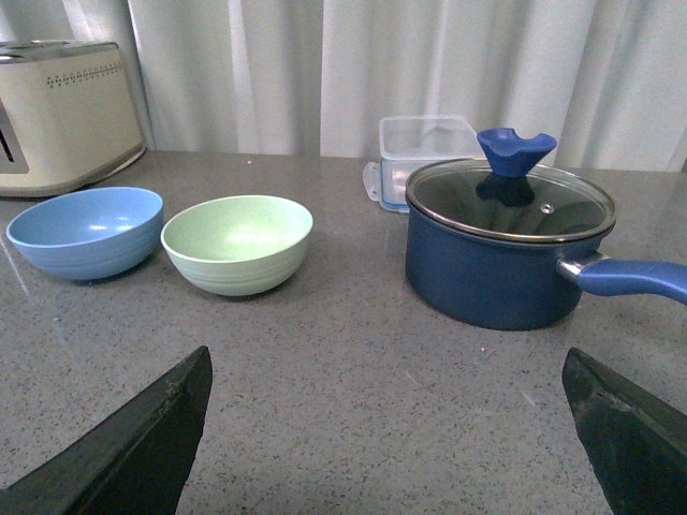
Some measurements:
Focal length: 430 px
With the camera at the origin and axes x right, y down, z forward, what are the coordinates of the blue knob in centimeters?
12.9, -8.3, 32.7
